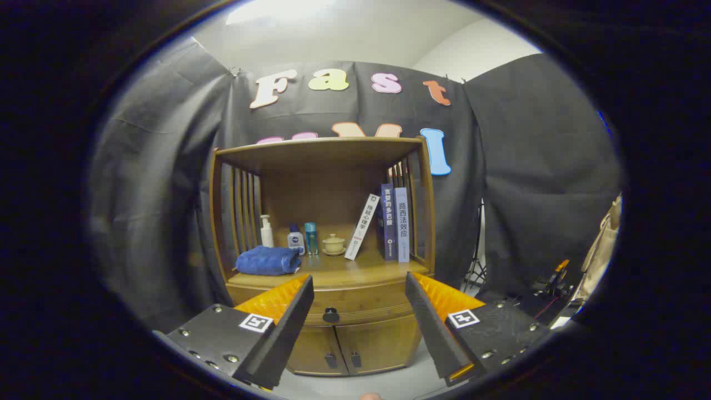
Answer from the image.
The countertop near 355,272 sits 464 mm from the camera.
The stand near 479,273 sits 1134 mm from the camera.
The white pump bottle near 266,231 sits 581 mm from the camera.
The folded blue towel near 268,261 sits 413 mm from the camera.
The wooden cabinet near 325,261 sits 566 mm from the camera.
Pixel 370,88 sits 877 mm from the camera.
